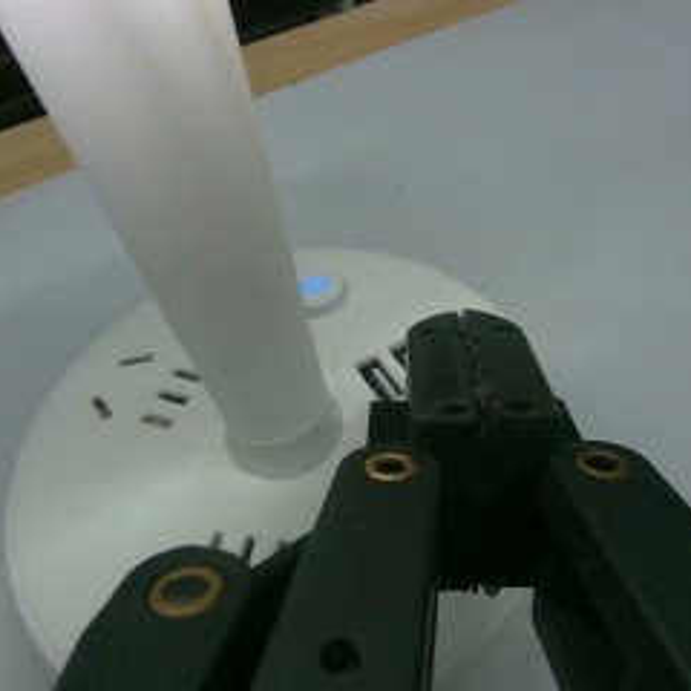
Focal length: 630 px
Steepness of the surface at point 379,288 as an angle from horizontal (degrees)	1 deg
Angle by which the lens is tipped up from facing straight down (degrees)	41 deg
